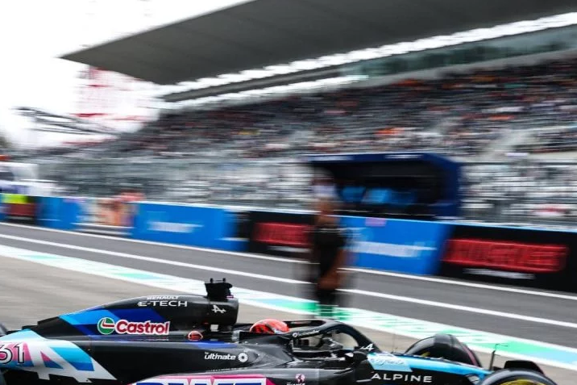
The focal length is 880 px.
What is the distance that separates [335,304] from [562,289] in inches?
272

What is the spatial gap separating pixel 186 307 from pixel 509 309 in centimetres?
746

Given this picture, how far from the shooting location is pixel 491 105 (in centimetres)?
2723

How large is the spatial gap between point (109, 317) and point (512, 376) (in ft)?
8.55

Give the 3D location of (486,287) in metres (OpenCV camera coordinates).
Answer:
(3.34, 1.61, 14.77)

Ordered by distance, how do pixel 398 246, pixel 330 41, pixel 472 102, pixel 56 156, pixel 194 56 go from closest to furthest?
1. pixel 398 246
2. pixel 472 102
3. pixel 330 41
4. pixel 194 56
5. pixel 56 156

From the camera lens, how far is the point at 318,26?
33.4 metres

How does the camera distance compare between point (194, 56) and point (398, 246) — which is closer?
point (398, 246)

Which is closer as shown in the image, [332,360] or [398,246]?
[332,360]

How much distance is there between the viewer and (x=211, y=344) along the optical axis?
5155mm

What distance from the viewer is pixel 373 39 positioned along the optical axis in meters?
33.2

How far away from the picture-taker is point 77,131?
2146 inches

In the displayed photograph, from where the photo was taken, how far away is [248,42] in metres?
36.9

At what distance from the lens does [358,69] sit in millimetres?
34697

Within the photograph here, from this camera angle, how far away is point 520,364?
5.27 metres

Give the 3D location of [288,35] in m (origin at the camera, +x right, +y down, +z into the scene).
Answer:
(0.02, -6.13, 35.03)

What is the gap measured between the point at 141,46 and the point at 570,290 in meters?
30.9

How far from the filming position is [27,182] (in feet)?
128

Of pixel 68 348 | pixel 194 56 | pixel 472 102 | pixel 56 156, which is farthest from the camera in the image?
pixel 56 156

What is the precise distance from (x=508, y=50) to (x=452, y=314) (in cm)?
1895

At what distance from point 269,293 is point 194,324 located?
25.9 ft

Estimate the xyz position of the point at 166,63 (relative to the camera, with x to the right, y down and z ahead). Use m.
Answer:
(-5.81, -6.13, 42.58)

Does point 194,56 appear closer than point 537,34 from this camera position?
No
